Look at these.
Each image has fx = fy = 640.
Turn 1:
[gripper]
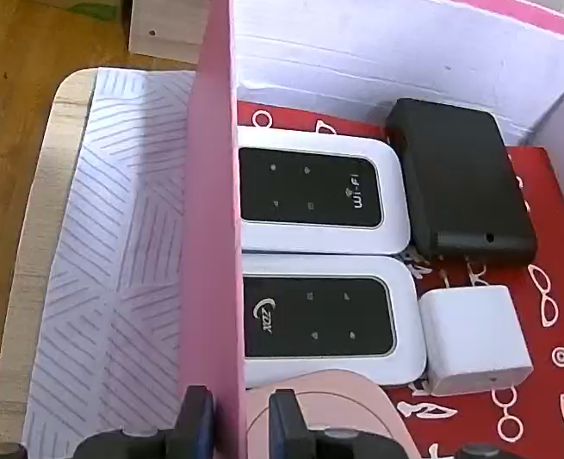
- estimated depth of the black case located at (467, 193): 29.3cm.
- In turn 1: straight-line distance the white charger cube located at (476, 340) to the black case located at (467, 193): 7.4cm.
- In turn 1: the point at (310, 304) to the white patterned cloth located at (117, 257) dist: 8.8cm.
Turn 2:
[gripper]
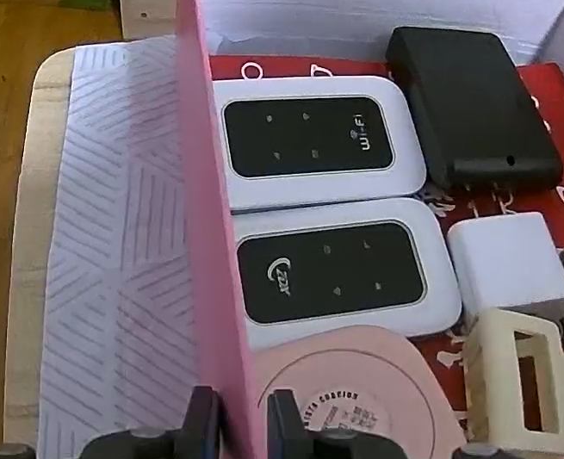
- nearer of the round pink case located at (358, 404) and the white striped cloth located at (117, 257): The round pink case.
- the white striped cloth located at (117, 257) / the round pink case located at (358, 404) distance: 12.0cm.
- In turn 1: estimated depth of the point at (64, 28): 125.4cm.
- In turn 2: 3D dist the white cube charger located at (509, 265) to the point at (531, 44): 14.9cm.
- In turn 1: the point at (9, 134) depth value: 108.0cm.
